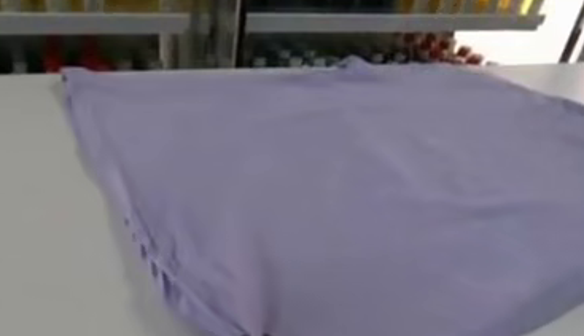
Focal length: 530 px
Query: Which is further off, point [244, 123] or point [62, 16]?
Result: point [62, 16]
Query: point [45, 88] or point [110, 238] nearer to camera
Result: point [110, 238]
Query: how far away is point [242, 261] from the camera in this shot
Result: 30.7 centimeters
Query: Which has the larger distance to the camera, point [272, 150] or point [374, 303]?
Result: point [272, 150]
